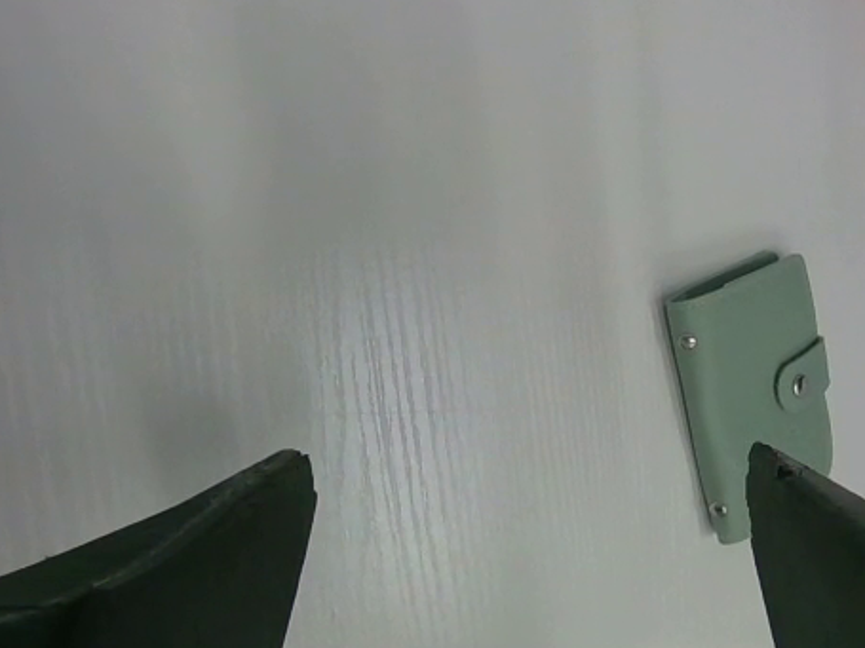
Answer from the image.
Which way must you shift to be aligned with the card holder seen at (x=749, y=352): left or right? Return JSON.
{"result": "right"}
